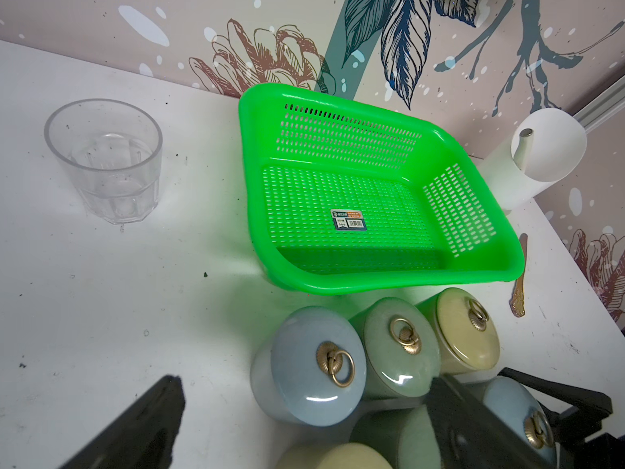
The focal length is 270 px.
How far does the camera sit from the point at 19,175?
26.5 centimetres

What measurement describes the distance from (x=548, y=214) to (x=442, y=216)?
0.501m

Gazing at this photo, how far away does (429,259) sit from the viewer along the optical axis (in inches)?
16.68

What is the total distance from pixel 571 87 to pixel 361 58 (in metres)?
0.541

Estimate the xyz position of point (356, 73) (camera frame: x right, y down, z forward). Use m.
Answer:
(0.079, -0.276, 0.494)

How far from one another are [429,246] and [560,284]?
1.115 ft

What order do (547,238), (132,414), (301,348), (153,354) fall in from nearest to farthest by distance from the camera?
(132,414) < (301,348) < (153,354) < (547,238)

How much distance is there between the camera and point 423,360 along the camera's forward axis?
23.3 cm

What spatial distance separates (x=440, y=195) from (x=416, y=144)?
0.090m

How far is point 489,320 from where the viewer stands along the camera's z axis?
0.926ft

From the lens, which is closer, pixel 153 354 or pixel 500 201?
pixel 153 354

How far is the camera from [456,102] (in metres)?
0.599

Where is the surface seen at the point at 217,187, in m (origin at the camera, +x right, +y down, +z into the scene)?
(-0.124, -0.057, 0.348)

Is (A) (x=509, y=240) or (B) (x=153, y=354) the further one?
(A) (x=509, y=240)

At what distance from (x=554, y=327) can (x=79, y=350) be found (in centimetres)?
66.6

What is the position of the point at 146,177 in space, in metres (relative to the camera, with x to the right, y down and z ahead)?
(-0.151, -0.048, 0.242)

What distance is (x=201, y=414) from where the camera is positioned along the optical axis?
230mm

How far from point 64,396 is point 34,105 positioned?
12.11 inches

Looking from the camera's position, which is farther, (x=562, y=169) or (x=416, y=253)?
(x=562, y=169)

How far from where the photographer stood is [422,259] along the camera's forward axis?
41.8 centimetres

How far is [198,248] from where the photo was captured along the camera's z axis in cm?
30.0

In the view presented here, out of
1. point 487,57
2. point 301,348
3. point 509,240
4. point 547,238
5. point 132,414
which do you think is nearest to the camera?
point 132,414

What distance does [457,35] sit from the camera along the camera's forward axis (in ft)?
1.590
